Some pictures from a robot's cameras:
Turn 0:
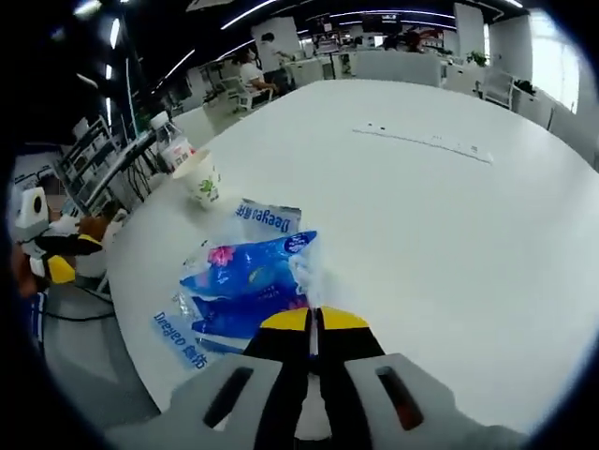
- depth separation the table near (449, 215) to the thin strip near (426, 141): 10.9 cm.
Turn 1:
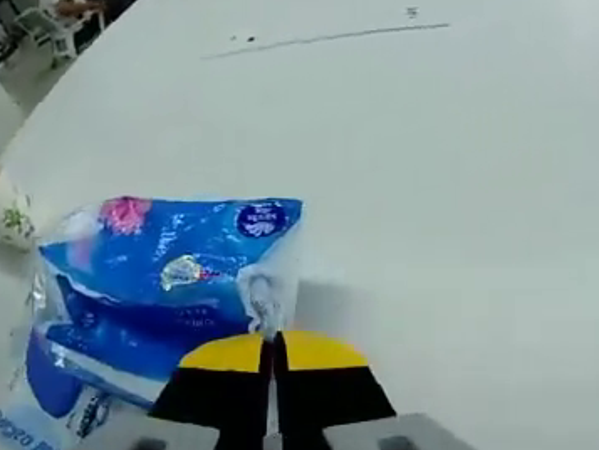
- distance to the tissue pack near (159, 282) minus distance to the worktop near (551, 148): -6.1 cm.
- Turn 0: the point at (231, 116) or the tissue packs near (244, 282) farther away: The point at (231, 116).
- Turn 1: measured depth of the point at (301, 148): 26.7 cm.
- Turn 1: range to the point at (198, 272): 13.7 cm.
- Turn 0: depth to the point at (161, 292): 21.0 cm.
